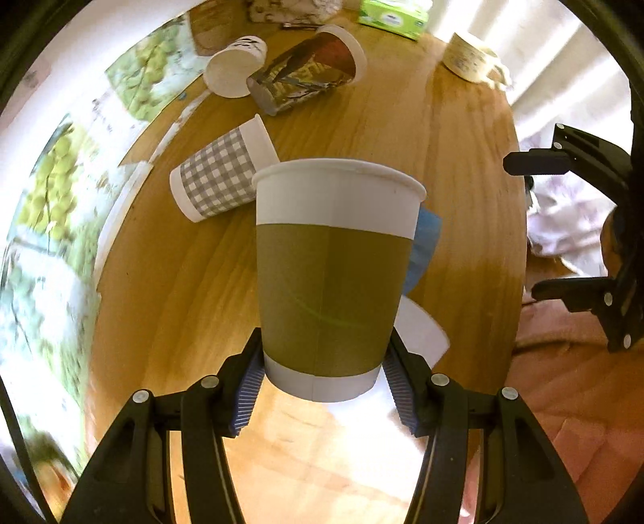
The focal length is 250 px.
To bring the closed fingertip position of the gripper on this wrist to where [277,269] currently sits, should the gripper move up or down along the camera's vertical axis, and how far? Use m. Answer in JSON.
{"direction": "up", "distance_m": 0.035}

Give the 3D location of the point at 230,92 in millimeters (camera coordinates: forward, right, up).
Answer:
(225, -110, 213)

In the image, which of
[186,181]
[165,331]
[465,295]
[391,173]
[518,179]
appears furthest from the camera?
[518,179]

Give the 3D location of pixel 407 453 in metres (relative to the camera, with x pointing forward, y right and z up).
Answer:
(0.180, 0.082, -0.177)

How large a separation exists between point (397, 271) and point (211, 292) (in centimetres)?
16.5

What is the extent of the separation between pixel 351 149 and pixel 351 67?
0.322 ft

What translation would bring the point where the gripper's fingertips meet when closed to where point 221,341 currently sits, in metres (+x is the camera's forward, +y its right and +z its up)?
(0.057, -0.083, -0.024)

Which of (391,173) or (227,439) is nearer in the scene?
(391,173)

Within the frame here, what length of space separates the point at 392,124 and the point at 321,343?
0.269m

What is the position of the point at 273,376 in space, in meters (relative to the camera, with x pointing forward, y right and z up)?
(0.092, -0.020, -0.043)

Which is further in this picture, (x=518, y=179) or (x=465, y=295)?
(x=518, y=179)

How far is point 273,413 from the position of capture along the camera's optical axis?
0.590 ft

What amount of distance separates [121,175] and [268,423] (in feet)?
1.011

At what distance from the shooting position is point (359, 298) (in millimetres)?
77

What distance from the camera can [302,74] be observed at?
0.185 metres

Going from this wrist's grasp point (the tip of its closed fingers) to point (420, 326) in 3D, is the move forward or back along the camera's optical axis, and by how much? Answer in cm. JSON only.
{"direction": "forward", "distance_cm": 2.0}

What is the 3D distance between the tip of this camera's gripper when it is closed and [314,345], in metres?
0.052

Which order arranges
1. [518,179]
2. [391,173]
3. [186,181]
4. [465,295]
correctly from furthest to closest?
1. [518,179]
2. [465,295]
3. [186,181]
4. [391,173]

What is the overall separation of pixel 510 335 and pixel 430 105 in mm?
312

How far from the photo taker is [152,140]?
0.216m

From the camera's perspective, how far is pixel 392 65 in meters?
0.276

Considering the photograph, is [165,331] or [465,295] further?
[465,295]

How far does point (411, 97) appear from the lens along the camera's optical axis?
0.860 ft

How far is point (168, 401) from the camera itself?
0.064 meters

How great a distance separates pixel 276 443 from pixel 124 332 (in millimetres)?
177

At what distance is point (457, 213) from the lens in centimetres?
23.1

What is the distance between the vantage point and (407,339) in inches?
5.89
